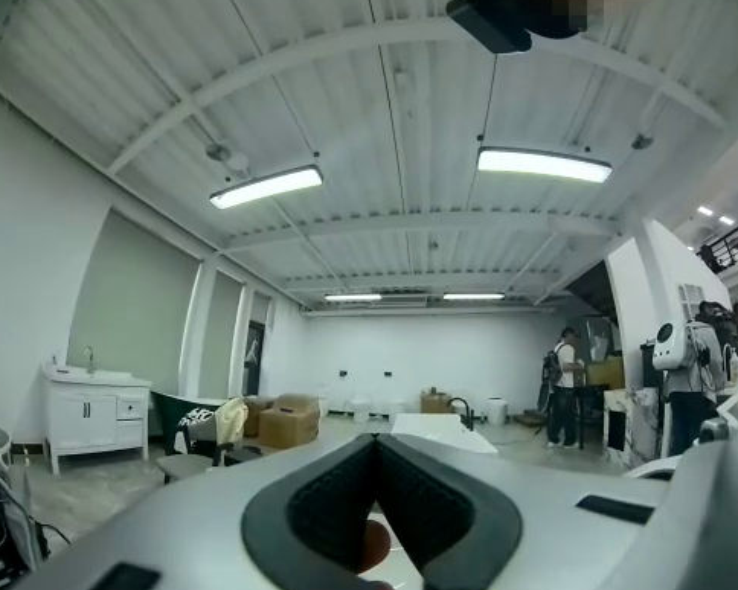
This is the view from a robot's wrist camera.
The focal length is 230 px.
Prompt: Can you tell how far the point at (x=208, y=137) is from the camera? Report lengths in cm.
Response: approx. 161.9 cm

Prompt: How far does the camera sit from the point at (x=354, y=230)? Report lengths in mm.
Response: approx. 2754 mm

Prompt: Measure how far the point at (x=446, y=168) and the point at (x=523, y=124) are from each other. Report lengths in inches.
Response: approx. 30.4 in

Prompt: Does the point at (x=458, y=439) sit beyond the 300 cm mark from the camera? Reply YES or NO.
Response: NO

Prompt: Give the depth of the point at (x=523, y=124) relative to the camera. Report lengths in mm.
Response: approx. 1400 mm

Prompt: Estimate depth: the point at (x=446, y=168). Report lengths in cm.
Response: approx. 198.0 cm

